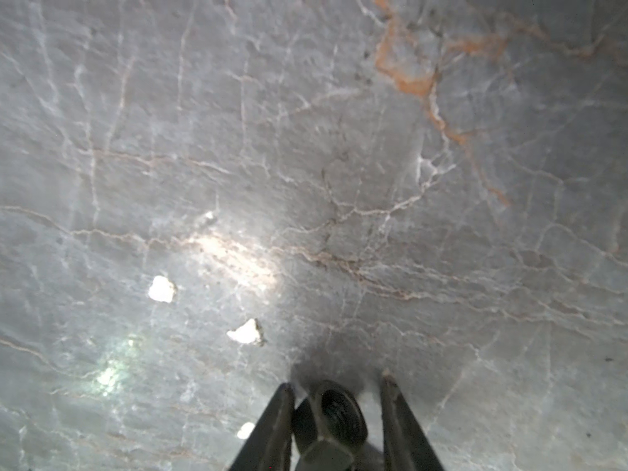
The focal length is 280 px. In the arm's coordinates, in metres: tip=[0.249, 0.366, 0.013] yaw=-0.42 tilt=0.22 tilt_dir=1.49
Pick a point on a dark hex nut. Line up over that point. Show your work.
Dark hex nut: pixel (329, 424)
Where the gripper would land: (344, 404)
Offset right in the picture ~ -0.004 m
Offset up in the picture ~ 0.002 m
Picture right, in the arm's axes = (cos(yaw), sin(yaw)) = (cos(-0.42), sin(-0.42)) = (0.913, -0.408)
Picture up, in the arm's axes = (-sin(yaw), cos(yaw)) = (0.408, 0.913)
Move = offset right * picture right + offset up * picture up = -0.004 * (0.913, -0.408) + 0.002 * (0.408, 0.913) = (-0.003, 0.003) m
Target = tip + move = (0.249, 0.366) + (-0.003, 0.003) = (0.246, 0.369) m
Length of the move = sqrt((-0.003)**2 + 0.003**2) = 0.004 m
Lined up already (within 0.02 m)? 0.004 < 0.02, so yes
